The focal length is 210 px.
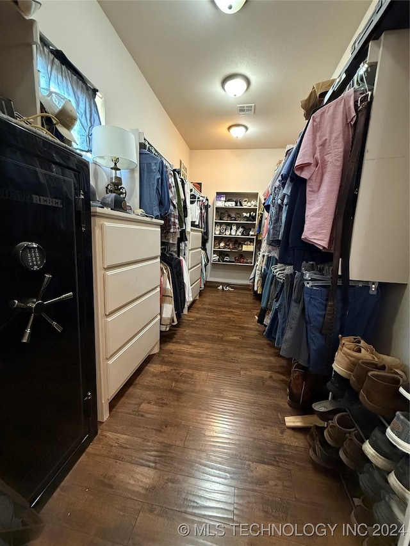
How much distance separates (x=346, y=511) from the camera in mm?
804

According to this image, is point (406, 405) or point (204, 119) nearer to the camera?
point (406, 405)

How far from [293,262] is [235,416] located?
99 cm

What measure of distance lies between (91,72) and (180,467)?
103 inches

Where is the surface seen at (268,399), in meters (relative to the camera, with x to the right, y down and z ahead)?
(0.42, 0.83, 1.36)

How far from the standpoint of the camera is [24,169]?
2.10ft

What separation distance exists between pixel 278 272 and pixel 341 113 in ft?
3.76

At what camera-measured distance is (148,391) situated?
4.50 feet

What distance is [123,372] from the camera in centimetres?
125

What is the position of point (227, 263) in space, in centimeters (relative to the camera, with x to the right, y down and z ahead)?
(48, -20, 438)

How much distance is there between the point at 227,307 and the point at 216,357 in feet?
4.35

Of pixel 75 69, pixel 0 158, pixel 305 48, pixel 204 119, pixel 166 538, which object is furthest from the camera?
pixel 204 119

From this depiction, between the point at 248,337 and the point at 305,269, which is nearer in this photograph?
the point at 305,269

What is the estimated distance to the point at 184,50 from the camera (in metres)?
1.94

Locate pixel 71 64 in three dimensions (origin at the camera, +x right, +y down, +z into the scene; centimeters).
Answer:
(-88, -138, 136)

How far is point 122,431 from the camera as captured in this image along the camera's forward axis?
3.59 feet

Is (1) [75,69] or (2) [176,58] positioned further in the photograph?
(2) [176,58]

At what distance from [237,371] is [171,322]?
0.77 meters

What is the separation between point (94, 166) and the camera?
1662mm

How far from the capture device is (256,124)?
314 cm

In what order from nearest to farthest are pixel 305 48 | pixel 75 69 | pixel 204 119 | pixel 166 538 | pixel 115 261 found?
pixel 166 538, pixel 115 261, pixel 75 69, pixel 305 48, pixel 204 119

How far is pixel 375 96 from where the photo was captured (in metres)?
0.83

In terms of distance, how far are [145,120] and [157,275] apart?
198cm
